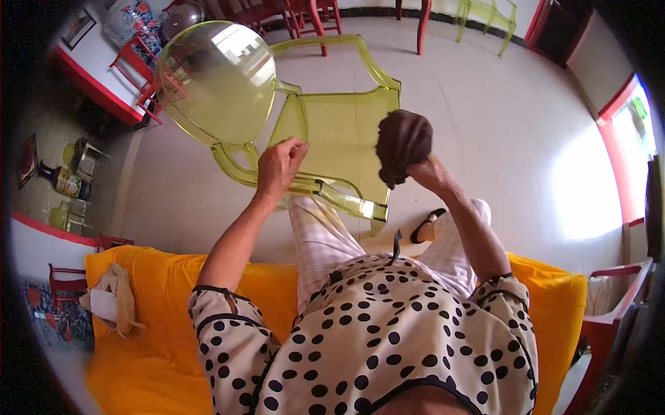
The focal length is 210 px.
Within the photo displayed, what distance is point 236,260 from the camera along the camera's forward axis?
1.024ft

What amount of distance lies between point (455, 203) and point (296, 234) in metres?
0.412

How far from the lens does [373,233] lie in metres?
1.013

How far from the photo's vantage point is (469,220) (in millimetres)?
300

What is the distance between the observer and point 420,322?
0.210 metres

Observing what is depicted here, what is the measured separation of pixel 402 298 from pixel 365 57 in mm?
689

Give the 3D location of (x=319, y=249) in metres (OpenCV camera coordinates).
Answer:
(-0.049, 0.104, 0.544)

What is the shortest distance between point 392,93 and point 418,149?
19.21 inches

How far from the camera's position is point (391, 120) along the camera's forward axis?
0.345 meters

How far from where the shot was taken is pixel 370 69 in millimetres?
592

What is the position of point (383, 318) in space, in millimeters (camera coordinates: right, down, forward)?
(56, 134, 233)

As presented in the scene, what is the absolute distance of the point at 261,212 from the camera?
0.349 meters

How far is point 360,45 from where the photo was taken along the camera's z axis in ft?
1.728

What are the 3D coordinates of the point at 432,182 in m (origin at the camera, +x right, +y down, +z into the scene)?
(0.151, -0.044, 0.316)

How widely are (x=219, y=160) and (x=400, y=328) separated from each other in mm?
505

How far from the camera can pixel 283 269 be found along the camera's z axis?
21.37 inches

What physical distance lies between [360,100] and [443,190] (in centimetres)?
56.8
